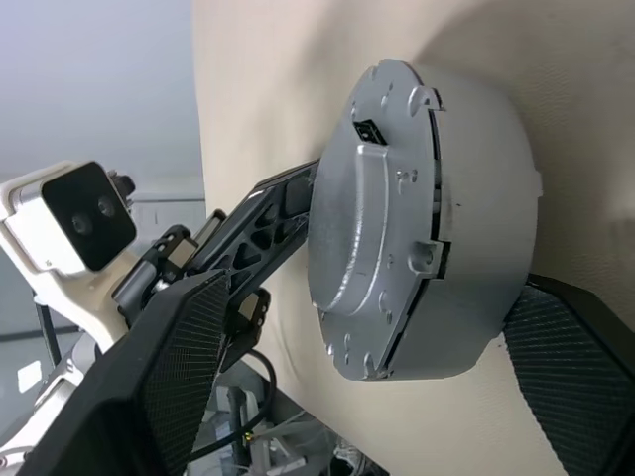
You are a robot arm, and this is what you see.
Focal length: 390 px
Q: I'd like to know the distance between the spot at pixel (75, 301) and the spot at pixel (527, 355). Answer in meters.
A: Approx. 0.152 m
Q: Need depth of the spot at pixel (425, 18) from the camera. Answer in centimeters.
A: Approx. 13.8 cm
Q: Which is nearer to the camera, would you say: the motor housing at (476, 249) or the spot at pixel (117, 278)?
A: The motor housing at (476, 249)
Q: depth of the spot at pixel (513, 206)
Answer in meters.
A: Approx. 0.076 m
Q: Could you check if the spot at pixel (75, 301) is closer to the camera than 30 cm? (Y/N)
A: Y
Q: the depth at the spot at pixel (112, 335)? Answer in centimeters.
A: Approx. 15.5 cm
